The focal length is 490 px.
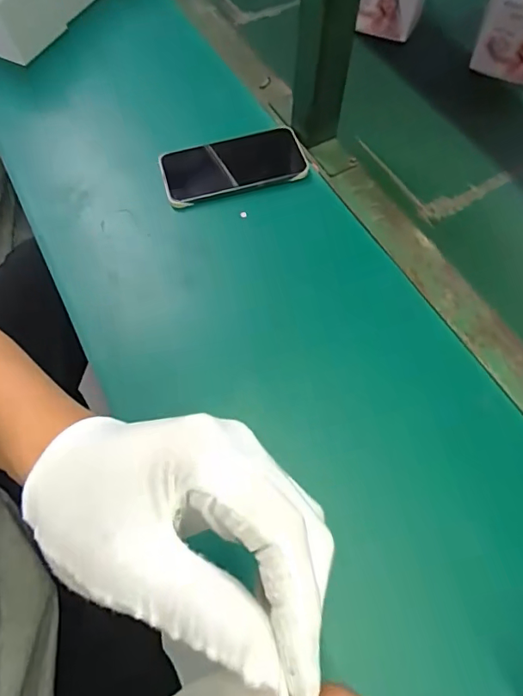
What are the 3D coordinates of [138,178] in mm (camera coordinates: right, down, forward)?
(-144, -201, 547)

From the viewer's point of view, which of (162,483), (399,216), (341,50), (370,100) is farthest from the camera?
(370,100)

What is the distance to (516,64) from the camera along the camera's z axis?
1.924 feet

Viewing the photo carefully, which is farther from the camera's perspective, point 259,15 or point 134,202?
point 259,15

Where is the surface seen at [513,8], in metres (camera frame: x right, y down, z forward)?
(0.300, -0.404, 0.523)

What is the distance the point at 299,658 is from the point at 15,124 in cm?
64.5

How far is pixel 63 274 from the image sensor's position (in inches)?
19.26

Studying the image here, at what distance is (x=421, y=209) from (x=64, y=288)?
386 mm

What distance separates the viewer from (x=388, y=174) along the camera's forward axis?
1.755 feet

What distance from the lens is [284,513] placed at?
0.170m

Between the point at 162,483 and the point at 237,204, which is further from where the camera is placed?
the point at 237,204

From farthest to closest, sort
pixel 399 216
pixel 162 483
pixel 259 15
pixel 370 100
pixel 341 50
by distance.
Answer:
pixel 259 15
pixel 370 100
pixel 399 216
pixel 341 50
pixel 162 483

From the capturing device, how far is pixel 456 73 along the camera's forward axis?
2.103ft

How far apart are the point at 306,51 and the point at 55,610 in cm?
56.9

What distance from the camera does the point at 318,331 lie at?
0.511 m

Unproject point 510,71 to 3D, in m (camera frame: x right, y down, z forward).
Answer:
(0.330, -0.368, 0.597)

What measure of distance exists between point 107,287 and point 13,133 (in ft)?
0.871

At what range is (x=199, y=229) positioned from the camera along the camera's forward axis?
0.507 meters

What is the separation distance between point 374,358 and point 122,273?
0.915ft

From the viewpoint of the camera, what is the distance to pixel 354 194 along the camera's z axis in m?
0.514

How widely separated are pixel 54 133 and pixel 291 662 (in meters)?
0.619

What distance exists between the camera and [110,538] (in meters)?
0.175

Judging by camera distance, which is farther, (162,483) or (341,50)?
(341,50)
